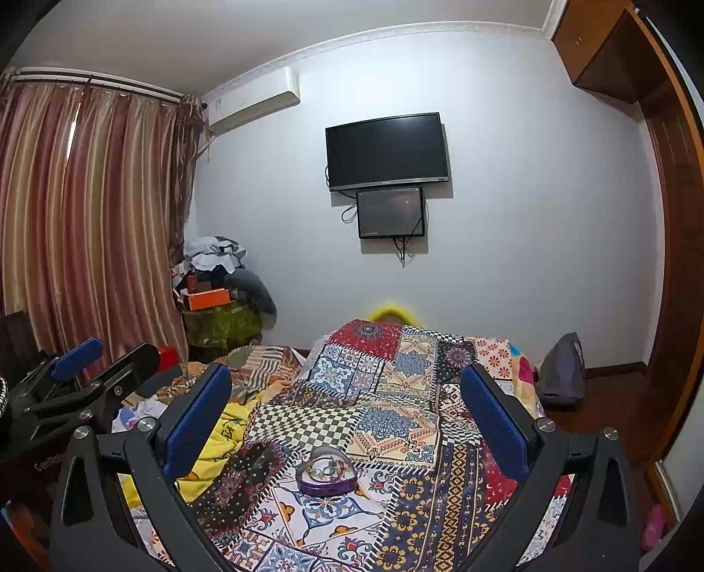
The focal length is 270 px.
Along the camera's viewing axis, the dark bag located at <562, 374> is 110 cm out.
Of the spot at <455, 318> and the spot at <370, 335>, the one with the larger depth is the spot at <455, 318>.
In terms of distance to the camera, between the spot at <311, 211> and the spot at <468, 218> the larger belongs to the spot at <311, 211>.
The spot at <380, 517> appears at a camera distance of 30 cm.
